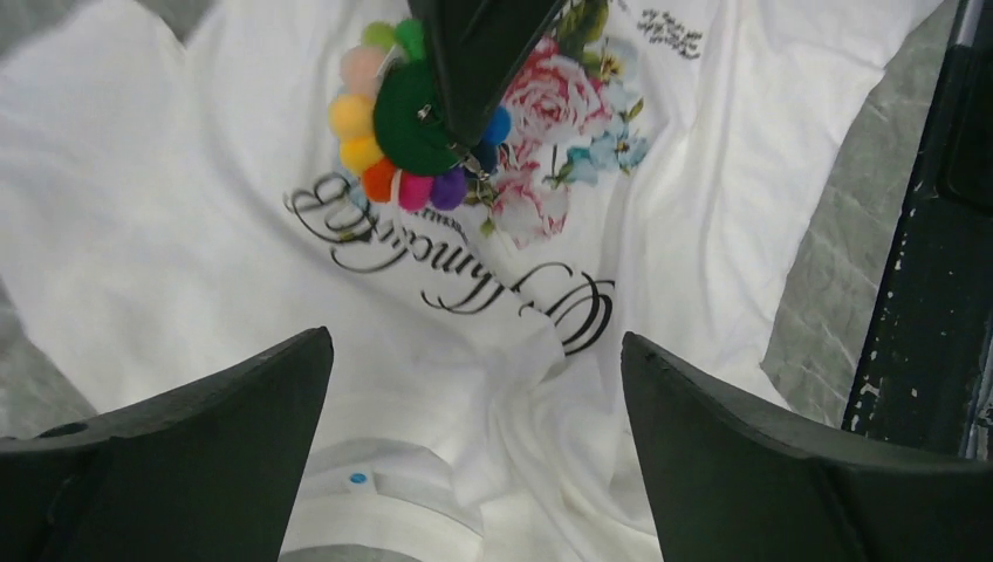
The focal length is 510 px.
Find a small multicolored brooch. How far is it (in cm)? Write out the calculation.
Pixel: (415, 169)
Edge pixels: (343, 59), (468, 185)
Span in pixels = sqrt((468 - 343)^2 + (185 - 59)^2) = 177 px
Actual span: about 6.5 cm
Depth = focal length * actual span / span in pixels = 510 * 6.5 / 177 = 18.7 cm
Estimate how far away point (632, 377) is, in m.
0.14
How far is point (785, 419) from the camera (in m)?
0.08
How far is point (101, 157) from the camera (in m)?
0.33
